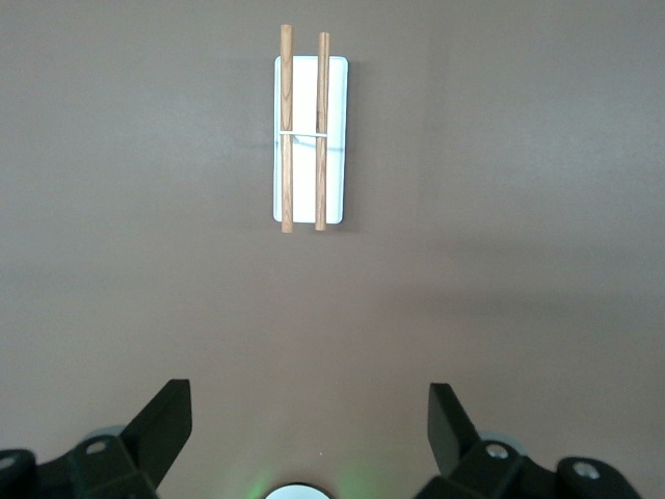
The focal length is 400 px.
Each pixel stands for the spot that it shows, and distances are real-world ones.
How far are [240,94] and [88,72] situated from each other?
23.3cm

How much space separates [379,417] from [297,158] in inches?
17.49

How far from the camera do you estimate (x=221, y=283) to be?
2.133 feet

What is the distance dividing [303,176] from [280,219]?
79mm

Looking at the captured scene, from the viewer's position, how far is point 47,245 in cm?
65.3

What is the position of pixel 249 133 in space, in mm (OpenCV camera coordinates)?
(-130, -182, 607)

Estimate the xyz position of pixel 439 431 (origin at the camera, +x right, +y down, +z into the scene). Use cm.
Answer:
(3.6, 6.3, 14.2)

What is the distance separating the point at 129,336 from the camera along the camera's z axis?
674 mm

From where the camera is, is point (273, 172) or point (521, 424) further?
point (521, 424)

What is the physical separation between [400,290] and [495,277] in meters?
0.15

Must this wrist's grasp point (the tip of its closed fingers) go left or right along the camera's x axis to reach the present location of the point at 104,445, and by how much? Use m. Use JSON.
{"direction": "left", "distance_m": 0.051}

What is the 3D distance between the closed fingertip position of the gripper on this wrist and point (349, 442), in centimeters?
58.8

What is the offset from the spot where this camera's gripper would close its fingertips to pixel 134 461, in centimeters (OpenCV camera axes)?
(-4.7, -0.4, -5.1)

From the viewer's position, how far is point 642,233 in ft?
1.98

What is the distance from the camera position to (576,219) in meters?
0.61

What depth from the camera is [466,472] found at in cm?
9.8

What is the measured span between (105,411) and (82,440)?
0.247ft

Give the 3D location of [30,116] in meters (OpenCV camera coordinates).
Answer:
(-0.471, -0.211, 0.617)

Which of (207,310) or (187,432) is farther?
(207,310)

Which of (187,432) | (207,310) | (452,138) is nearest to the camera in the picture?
(187,432)

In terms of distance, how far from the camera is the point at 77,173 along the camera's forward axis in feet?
2.06

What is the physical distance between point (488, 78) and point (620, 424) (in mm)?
596

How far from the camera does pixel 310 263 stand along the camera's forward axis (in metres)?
0.64

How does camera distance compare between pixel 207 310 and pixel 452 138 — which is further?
pixel 207 310

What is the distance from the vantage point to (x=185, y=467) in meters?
0.71

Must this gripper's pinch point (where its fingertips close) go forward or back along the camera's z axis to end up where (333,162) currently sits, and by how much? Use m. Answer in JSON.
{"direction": "forward", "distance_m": 0.439}

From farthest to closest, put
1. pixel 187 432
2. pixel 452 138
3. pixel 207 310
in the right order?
pixel 207 310 → pixel 452 138 → pixel 187 432
